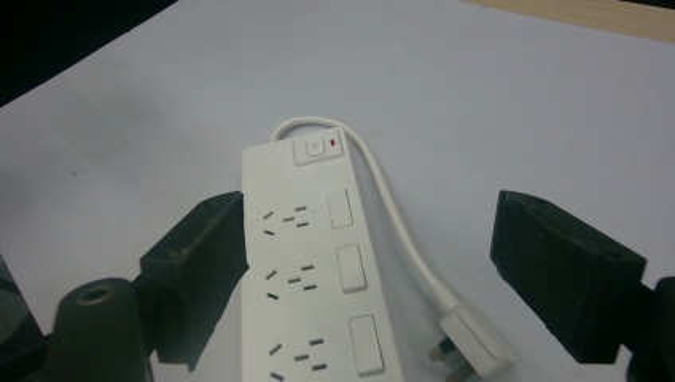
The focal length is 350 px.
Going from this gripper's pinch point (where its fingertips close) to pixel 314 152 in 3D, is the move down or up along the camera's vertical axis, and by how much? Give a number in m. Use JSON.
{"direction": "up", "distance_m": 0.036}

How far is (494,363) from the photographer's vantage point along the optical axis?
0.161m

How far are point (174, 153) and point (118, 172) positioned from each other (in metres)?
0.056

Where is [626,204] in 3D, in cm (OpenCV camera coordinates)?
(19.2, 0.9, 22.8)

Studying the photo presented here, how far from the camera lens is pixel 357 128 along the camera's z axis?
1.011 ft

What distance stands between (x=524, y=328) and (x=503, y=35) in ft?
0.930

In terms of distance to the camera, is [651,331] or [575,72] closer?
[651,331]

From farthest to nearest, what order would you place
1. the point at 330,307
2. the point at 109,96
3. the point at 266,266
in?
the point at 109,96 → the point at 266,266 → the point at 330,307

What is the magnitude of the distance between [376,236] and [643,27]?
33.3cm

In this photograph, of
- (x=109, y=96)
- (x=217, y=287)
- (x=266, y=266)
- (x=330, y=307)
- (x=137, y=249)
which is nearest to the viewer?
(x=217, y=287)

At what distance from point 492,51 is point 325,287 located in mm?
281

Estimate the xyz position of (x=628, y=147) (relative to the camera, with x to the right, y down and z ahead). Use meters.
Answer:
(0.213, -0.032, 0.251)

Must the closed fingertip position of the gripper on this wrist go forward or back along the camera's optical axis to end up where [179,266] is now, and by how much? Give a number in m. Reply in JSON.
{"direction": "back", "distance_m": 0.048}

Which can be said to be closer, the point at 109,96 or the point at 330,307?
the point at 330,307

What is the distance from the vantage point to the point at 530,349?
19.1cm

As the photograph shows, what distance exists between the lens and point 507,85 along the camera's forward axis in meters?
0.307

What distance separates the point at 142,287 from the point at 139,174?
0.976 feet

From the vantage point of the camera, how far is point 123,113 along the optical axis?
0.379m

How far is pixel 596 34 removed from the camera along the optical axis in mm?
324

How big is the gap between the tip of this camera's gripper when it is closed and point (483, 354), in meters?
0.108

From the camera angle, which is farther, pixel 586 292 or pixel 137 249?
pixel 137 249

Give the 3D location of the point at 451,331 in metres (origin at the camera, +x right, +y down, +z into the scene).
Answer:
(0.058, 0.072, 0.176)

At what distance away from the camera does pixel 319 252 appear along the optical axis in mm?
219

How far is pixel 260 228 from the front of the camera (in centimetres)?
23.7

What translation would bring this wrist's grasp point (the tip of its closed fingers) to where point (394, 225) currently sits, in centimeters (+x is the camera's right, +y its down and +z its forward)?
(2.9, 1.7, 11.8)

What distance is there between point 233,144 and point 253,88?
78mm

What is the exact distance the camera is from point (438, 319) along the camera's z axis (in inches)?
8.19
